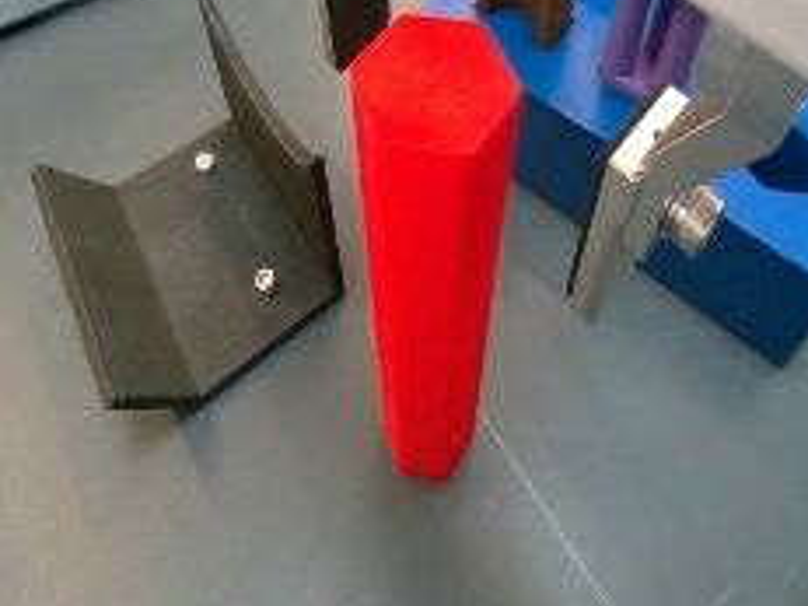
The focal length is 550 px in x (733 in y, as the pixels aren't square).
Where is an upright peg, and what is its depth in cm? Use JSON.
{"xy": [428, 243], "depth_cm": 13.8}
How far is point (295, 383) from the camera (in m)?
0.257
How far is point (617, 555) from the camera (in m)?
0.224
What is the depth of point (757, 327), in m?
0.261
